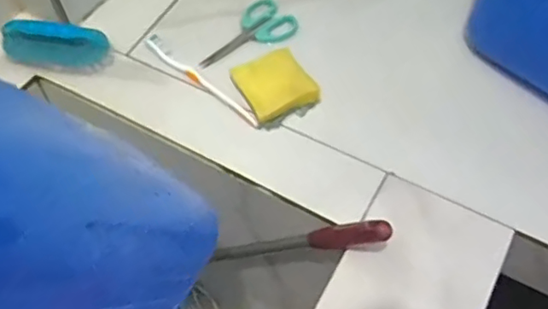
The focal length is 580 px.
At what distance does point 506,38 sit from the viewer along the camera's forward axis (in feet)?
2.190

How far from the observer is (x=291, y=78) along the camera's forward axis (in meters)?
0.606

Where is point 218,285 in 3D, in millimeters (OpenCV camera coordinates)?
(-87, 205, 902)

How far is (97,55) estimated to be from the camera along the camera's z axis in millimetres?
646

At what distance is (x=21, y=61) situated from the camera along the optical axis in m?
0.647

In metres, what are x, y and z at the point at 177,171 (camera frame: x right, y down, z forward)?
(-0.103, 0.018, 0.612)

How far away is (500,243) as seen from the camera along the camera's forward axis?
525mm

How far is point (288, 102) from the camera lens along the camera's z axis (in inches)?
23.33

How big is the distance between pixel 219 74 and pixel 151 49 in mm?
90

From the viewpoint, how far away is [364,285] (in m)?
0.509

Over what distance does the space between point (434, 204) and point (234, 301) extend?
1.483 feet

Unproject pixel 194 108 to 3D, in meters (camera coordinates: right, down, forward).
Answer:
(-0.086, -0.049, 0.621)

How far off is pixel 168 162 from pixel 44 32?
0.202 metres

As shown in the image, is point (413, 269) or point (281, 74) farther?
point (281, 74)

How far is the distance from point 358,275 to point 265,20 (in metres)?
0.323

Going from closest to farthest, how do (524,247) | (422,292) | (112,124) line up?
(422,292)
(524,247)
(112,124)

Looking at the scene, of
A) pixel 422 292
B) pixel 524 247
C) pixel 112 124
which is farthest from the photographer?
pixel 112 124

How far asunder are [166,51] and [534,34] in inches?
16.17

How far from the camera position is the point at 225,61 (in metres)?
0.644

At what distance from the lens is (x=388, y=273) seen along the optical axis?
1.672 ft

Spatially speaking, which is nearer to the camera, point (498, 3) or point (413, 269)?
point (413, 269)

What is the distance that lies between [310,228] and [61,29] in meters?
0.350

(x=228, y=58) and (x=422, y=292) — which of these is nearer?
(x=422, y=292)
